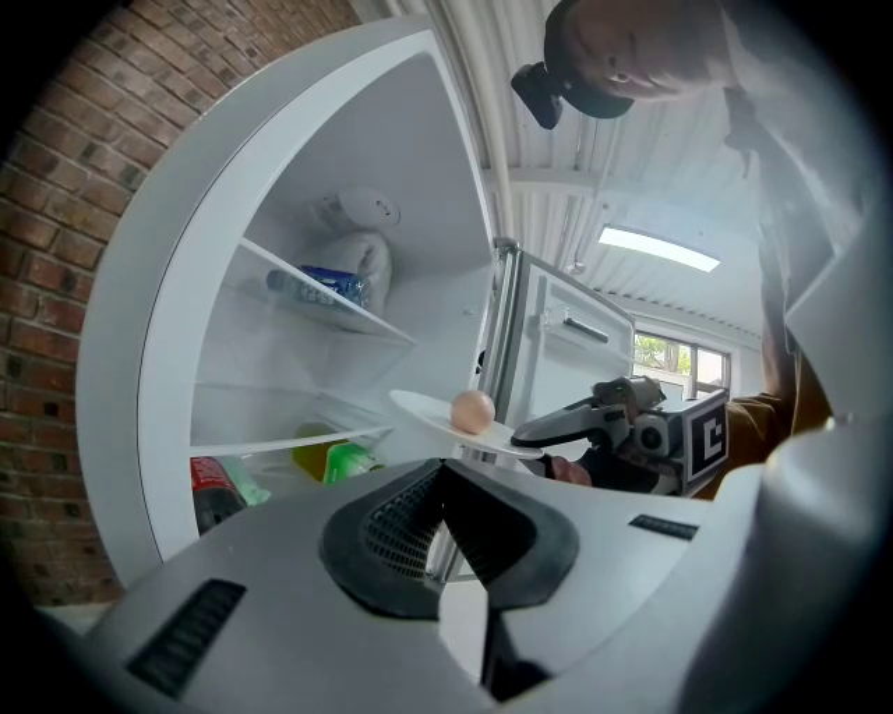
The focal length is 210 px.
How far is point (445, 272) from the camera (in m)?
0.50
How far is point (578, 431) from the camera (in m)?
0.16
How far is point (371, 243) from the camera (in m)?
0.40
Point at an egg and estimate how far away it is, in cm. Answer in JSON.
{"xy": [473, 410], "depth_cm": 17.6}
